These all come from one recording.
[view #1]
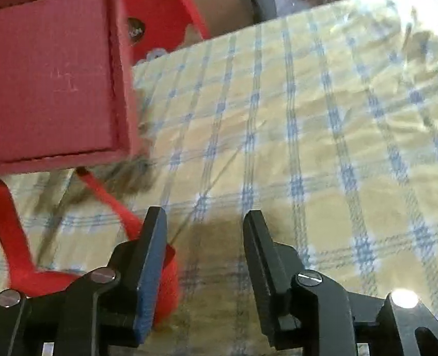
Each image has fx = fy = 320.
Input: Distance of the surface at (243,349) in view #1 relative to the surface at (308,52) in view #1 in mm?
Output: 234
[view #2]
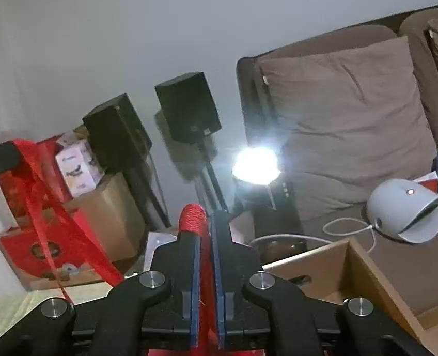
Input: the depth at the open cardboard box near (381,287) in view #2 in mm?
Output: 373
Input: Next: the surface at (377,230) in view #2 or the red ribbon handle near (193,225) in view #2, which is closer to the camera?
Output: red ribbon handle near (193,225) in view #2
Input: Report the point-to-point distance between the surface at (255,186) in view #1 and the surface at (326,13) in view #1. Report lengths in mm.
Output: 217
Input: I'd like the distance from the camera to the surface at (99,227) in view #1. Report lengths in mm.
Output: 218
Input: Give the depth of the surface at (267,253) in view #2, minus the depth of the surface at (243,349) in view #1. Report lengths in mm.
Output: 487
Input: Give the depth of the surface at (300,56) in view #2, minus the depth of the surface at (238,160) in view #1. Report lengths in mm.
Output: 778
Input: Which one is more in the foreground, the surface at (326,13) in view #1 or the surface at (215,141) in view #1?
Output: surface at (215,141) in view #1
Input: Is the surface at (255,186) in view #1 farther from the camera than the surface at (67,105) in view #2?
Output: no
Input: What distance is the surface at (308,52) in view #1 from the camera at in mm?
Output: 254
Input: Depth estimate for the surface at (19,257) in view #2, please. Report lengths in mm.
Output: 911
